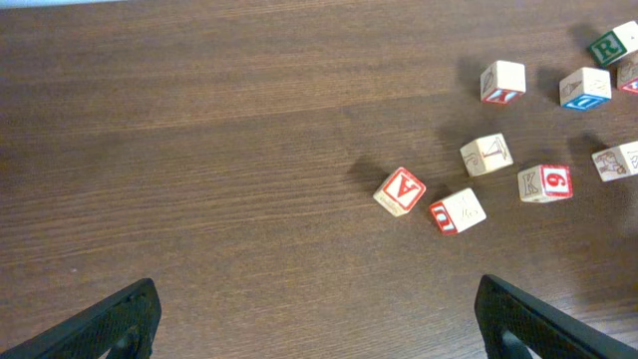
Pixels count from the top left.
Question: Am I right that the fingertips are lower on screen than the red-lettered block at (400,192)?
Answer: Yes.

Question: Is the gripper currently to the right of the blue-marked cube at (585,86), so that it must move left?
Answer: no

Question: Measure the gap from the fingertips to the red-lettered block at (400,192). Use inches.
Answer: Something like 8 in.

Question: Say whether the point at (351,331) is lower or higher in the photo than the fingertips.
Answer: The point at (351,331) is lower in the photo.

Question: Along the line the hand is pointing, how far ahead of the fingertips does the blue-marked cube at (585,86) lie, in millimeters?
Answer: 263 mm in the pointing direction.

